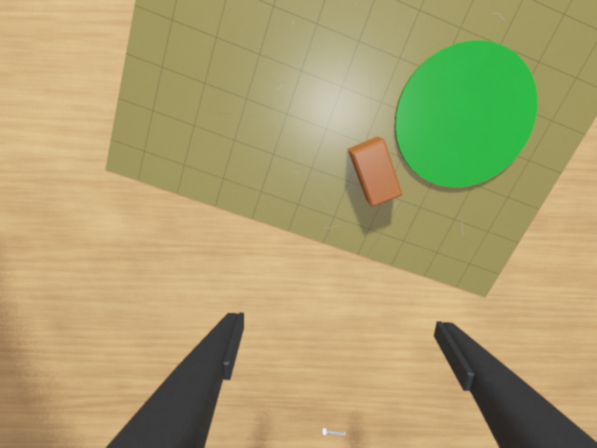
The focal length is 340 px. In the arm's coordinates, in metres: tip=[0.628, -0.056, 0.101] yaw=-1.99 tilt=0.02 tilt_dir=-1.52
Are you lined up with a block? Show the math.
Block: pixel (375, 171)
Where the gripper would land: (317, 210)
Offset right in the image ~ 0.034 m
Offset up in the image ~ 0.036 m
Image right, in the arm's axes = (cos(yaw), sin(yaw)) = (cos(-1.99), sin(-1.99)) = (-0.407, -0.913)
Image up, in the arm's axes = (-sin(yaw), cos(yaw)) = (0.913, -0.407)
Move = offset right * image right + offset up * image up = 0.034 * (-0.407, -0.913) + 0.036 * (0.913, -0.407) = (0.019, -0.046) m
New position = tip + move = (0.628, -0.056) + (0.019, -0.046) = (0.647, -0.102) m
Distance to move = sqrt(0.019**2 + (-0.046)**2) = 0.050 m
Lined up (within 0.02 m)? 0.050 >= 0.02, so no
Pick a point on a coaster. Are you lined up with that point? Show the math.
Coaster: pixel (465, 113)
Where the gripper would land: (317, 210)
Offset right in the image ~ 0.095 m
Offset up in the image ~ 0.073 m
Image right, in the arm's axes = (cos(yaw), sin(yaw)) = (cos(-1.99), sin(-1.99)) = (-0.407, -0.913)
Image up, in the arm's axes = (-sin(yaw), cos(yaw)) = (0.913, -0.407)
Move = offset right * image right + offset up * image up = 0.095 * (-0.407, -0.913) + 0.073 * (0.913, -0.407) = (0.028, -0.116) m
New position = tip + move = (0.628, -0.056) + (0.028, -0.116) = (0.656, -0.172) m
Distance to move = sqrt(0.028**2 + (-0.116)**2) = 0.119 m
Lined up (within 0.02 m)? 0.119 >= 0.02, so no
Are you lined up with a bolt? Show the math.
Bolt: pixel (332, 432)
Where the gripper would land: (317, 210)
Offset right in the image ~ 0.027 m
Offset up in the image ~ -0.219 m
Image right, in the arm's axes = (cos(yaw), sin(yaw)) = (cos(-1.99), sin(-1.99)) = (-0.407, -0.913)
Image up, in the arm's axes = (-sin(yaw), cos(yaw)) = (0.913, -0.407)
Move = offset right * image right + offset up * image up = 0.027 * (-0.407, -0.913) + (-0.219) * (0.913, -0.407) = (-0.211, 0.064) m
New position = tip + move = (0.628, -0.056) + (-0.211, 0.064) = (0.417, 0.008) m
Distance to move = sqrt((-0.211)**2 + 0.064**2) = 0.220 m
Lined up (within 0.02 m)? 0.220 >= 0.02, so no
